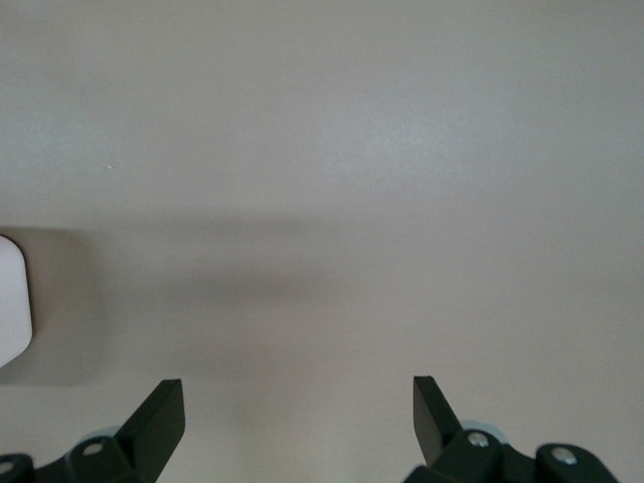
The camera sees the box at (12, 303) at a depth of 55 cm.
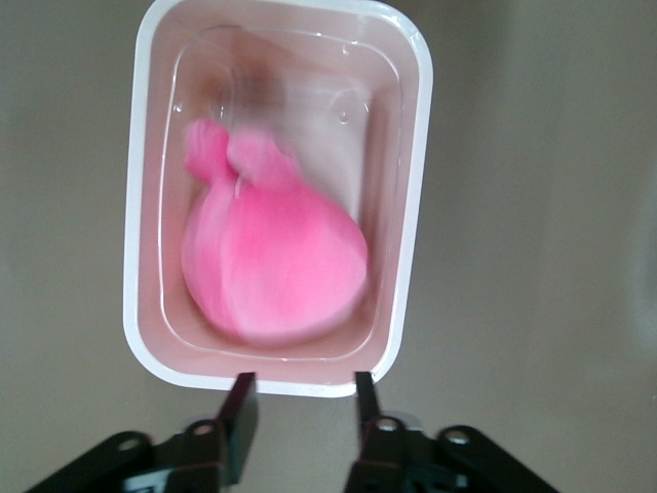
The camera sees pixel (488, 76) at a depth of 45 cm.
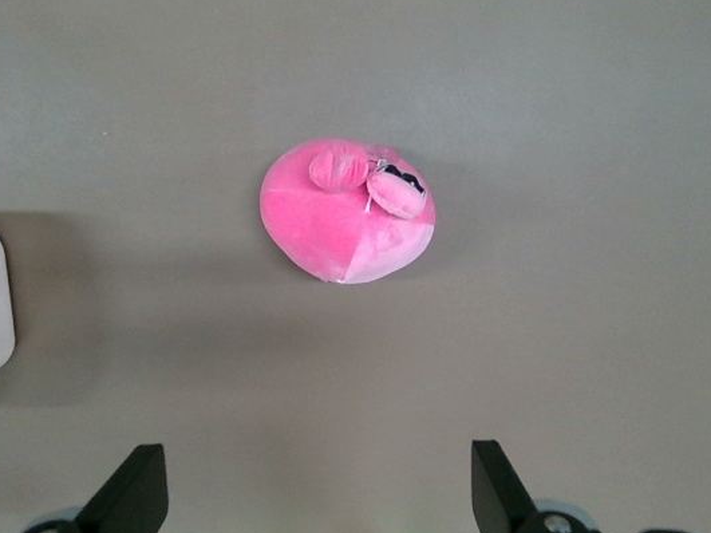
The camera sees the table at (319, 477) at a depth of 70 cm.
